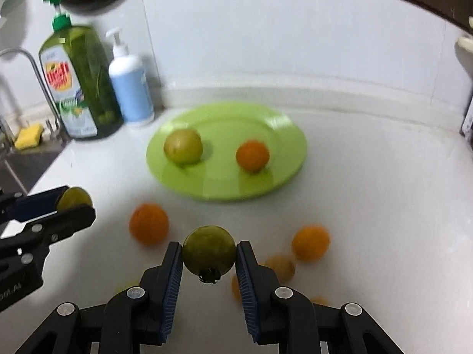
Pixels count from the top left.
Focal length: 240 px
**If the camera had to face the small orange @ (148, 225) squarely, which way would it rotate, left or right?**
Left.

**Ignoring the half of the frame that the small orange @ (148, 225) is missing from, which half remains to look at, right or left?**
Left.

